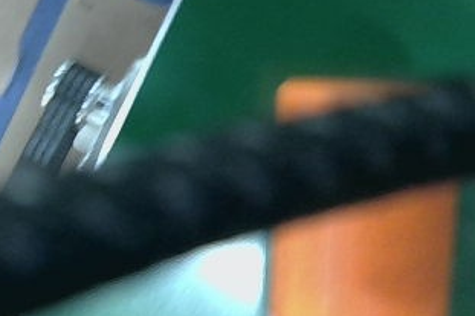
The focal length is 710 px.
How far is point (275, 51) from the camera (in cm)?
19.9
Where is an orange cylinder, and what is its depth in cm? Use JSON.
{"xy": [358, 272], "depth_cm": 17.8}
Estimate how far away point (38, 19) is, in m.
0.27
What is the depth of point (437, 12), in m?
0.20
